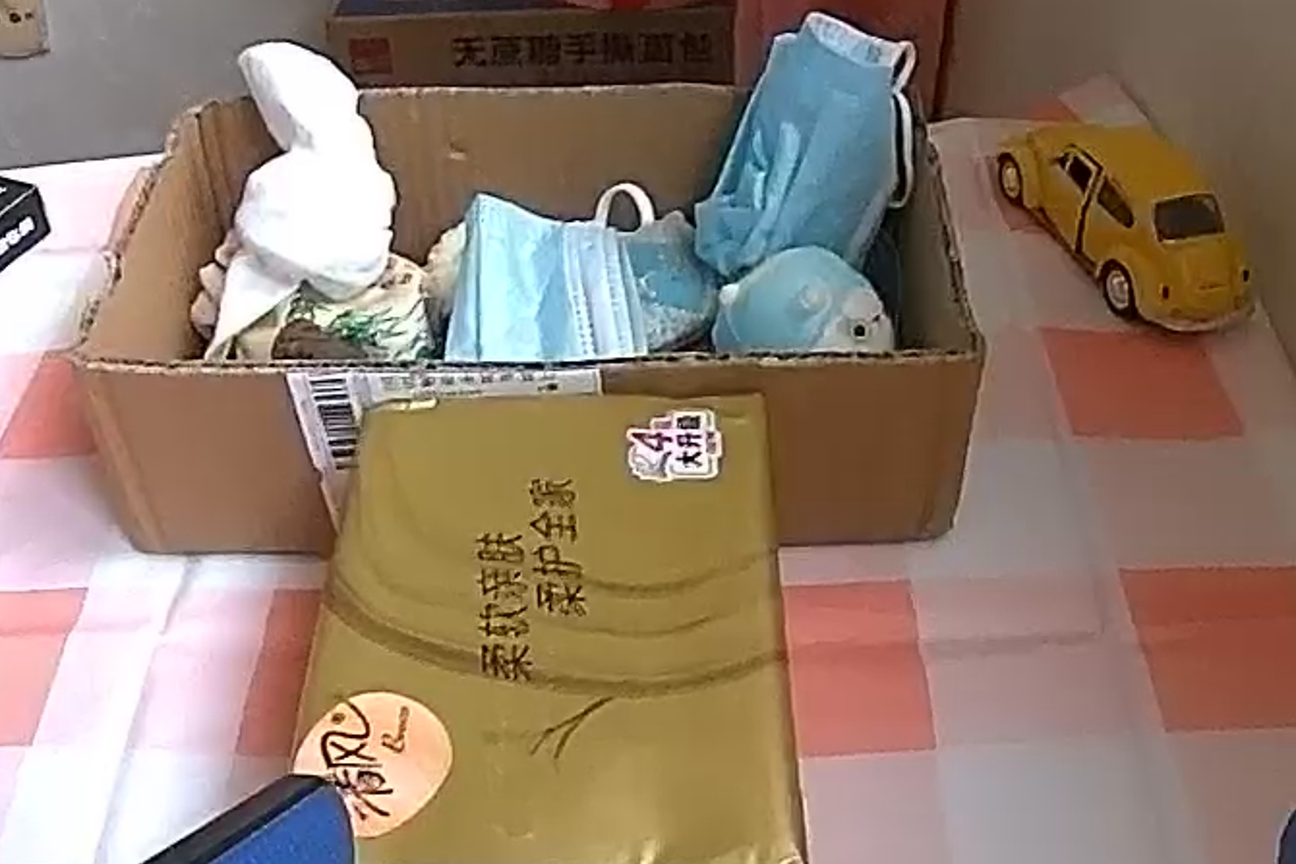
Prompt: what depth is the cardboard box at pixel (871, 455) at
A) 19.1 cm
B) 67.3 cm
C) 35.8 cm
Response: C

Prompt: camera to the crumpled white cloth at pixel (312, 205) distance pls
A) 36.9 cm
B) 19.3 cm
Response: A

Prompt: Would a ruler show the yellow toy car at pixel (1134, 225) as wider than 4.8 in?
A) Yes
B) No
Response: B

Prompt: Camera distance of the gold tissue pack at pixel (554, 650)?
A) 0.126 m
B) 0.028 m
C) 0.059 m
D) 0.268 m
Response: D

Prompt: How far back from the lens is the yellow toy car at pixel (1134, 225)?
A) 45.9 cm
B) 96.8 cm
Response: A

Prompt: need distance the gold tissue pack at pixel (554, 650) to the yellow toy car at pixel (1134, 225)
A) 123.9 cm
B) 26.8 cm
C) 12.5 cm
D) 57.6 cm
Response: B

